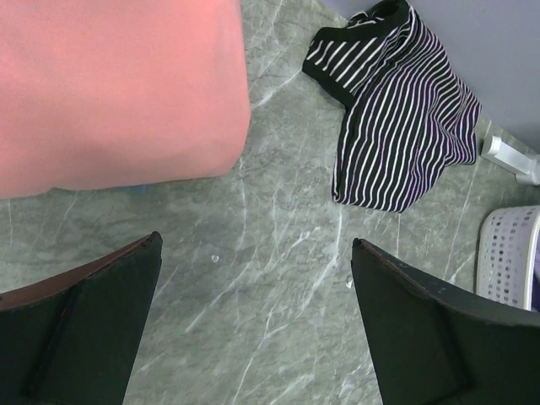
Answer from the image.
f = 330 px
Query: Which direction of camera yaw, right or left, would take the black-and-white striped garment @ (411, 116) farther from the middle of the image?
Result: left
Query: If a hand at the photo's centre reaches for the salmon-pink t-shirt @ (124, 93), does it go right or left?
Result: left
